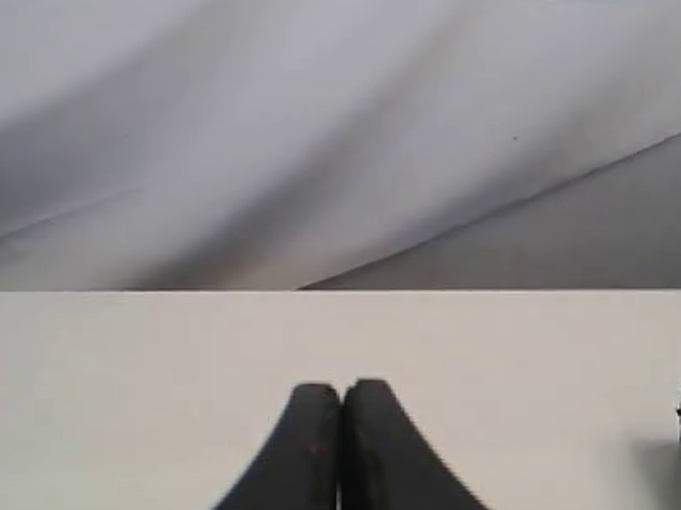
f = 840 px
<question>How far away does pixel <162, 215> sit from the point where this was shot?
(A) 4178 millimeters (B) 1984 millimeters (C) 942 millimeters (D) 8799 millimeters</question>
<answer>(C) 942 millimeters</answer>
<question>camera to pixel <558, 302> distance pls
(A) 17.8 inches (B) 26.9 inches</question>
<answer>(B) 26.9 inches</answer>
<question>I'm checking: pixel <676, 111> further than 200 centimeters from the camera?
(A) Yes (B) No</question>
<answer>(B) No</answer>
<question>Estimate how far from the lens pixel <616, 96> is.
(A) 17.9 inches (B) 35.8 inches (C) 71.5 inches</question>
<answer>(B) 35.8 inches</answer>
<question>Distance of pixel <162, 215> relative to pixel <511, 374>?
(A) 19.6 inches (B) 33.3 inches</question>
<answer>(A) 19.6 inches</answer>
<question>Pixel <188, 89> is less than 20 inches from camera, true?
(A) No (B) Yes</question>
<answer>(A) No</answer>
